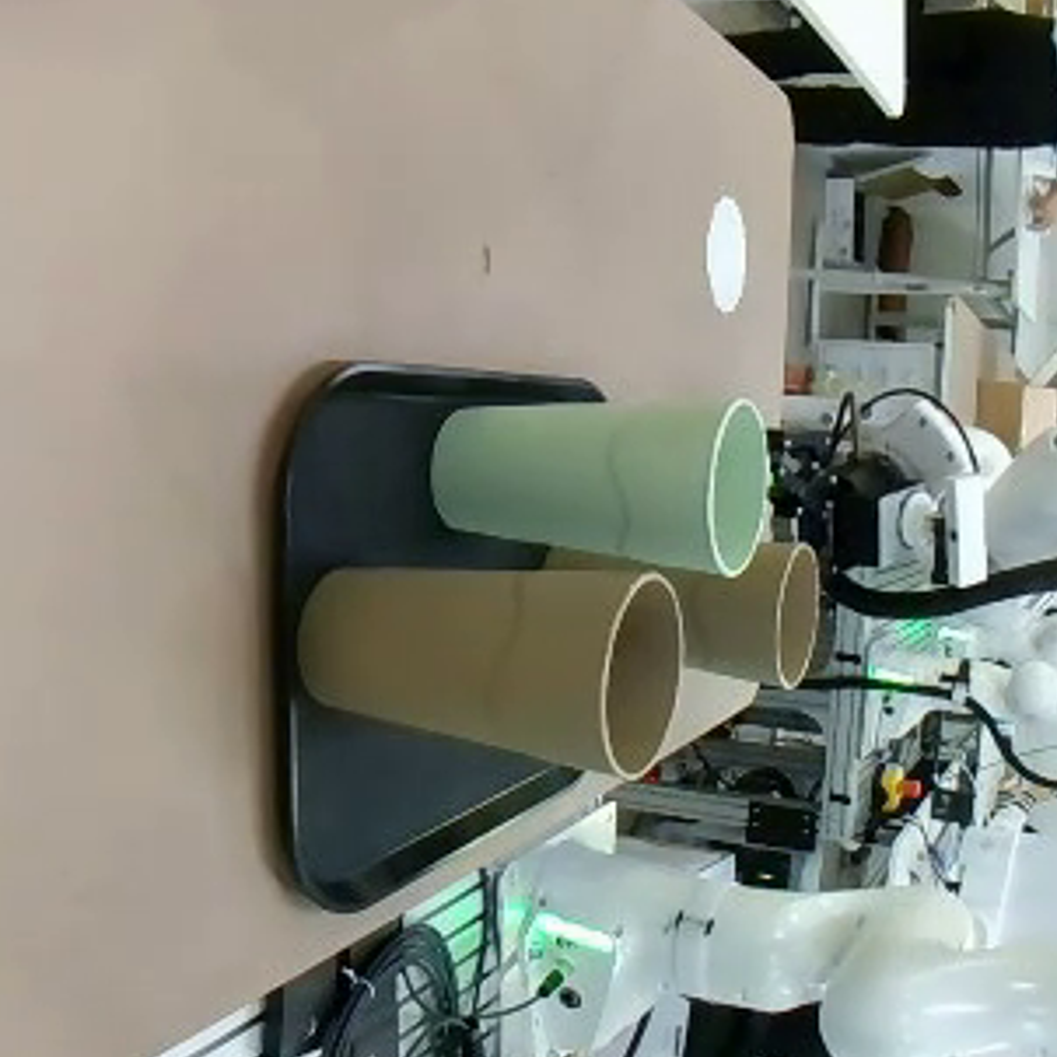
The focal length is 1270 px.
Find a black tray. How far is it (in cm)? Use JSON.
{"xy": [383, 799], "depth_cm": 64.1}
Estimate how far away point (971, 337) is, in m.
2.45
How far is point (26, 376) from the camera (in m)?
0.39
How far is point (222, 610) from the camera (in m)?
0.51
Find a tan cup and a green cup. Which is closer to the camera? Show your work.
Tan cup: at (544, 666), depth: about 49.9 cm
Green cup: at (652, 484), depth: about 58.3 cm
Compare the depths: 49.9 < 58.3
Answer: tan cup
